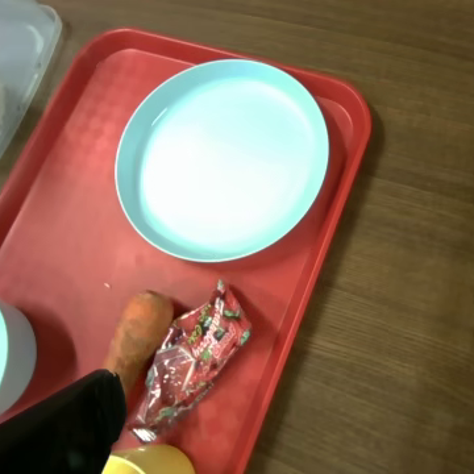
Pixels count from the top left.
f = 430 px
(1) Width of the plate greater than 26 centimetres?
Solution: no
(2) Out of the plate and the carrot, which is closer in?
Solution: carrot
